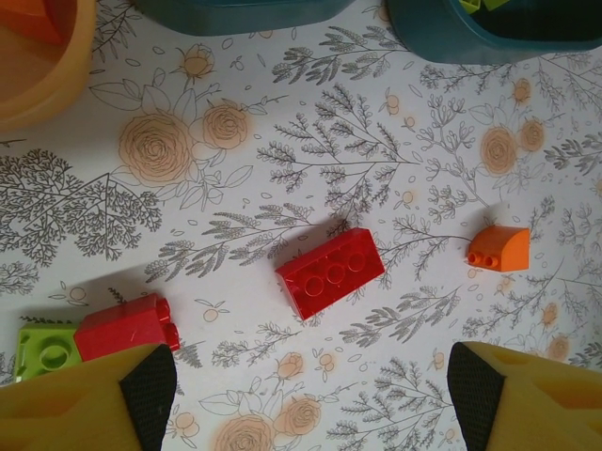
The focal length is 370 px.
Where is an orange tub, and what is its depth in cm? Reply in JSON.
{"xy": [38, 88], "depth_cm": 13.1}
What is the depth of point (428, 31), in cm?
22.5
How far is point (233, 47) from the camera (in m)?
0.22
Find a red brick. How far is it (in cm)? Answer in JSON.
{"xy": [328, 273], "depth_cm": 22.8}
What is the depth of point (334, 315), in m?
0.26
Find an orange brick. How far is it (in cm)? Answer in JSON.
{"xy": [499, 249], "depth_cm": 26.8}
